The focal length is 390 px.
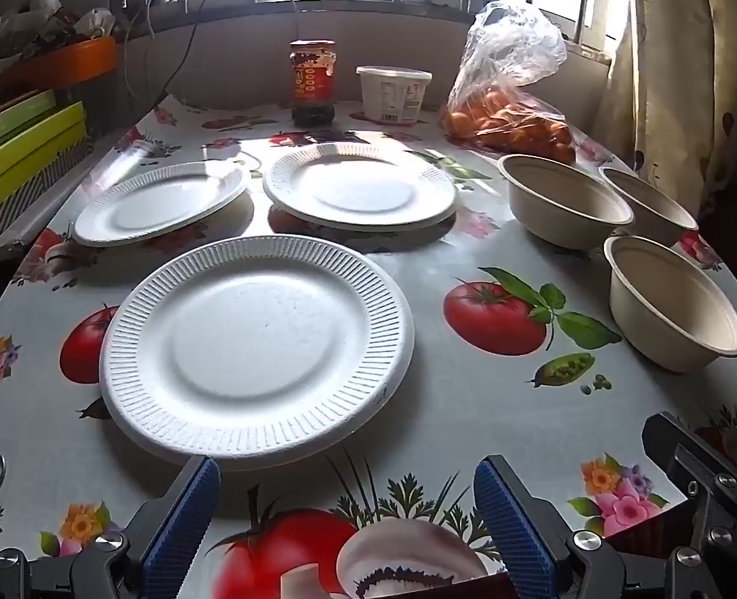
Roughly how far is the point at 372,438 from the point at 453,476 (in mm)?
40

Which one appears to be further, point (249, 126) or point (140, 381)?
point (249, 126)

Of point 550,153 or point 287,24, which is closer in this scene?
point 550,153

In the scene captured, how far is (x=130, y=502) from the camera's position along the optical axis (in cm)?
13.2

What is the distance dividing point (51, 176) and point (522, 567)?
26.54 inches

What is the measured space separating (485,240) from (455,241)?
2.9 centimetres

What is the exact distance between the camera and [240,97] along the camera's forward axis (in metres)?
0.686

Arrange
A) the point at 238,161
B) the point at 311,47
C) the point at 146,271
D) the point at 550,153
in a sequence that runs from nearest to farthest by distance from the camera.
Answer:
the point at 146,271 → the point at 238,161 → the point at 311,47 → the point at 550,153

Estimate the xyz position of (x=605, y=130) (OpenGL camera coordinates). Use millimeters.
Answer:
(546, 409, -732)

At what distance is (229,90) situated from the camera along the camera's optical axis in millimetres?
674

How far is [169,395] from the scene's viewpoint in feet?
0.573

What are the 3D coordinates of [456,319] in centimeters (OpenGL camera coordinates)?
(5.3, -1.1, -23.4)

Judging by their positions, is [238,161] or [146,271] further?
[238,161]

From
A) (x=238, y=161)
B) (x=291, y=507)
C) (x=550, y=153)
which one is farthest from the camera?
(x=550, y=153)

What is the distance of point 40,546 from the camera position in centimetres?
10.4

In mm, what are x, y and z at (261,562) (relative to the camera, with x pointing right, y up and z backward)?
(-40, -98, -120)

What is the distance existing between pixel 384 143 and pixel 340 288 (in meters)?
0.320

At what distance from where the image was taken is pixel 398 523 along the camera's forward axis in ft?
0.450

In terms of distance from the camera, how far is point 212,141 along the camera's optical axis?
500 mm

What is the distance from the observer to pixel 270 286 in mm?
245

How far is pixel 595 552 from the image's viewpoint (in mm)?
60

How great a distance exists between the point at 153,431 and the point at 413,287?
6.93 inches

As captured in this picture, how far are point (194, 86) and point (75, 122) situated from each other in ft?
0.834
